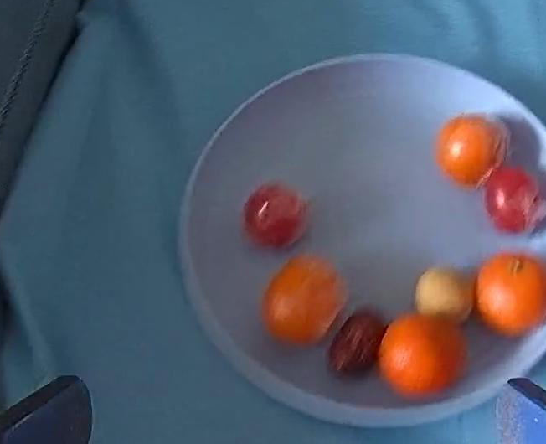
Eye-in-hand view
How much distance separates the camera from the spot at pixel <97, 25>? It's roughly 417 millimeters from the lens.
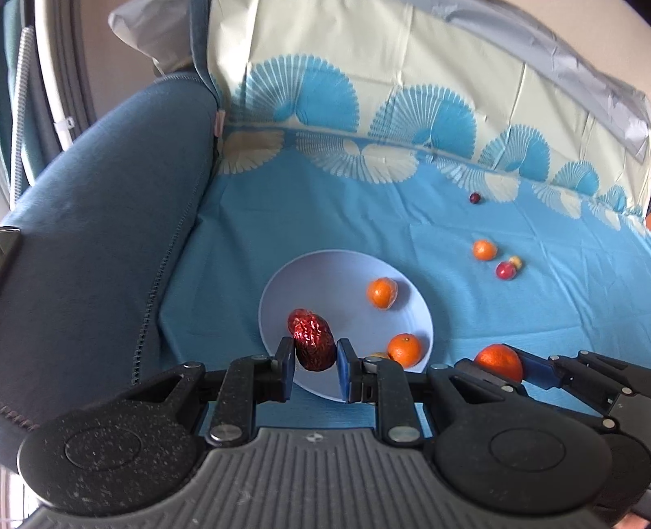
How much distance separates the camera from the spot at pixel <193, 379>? It's roughly 84 millimeters from the lens.
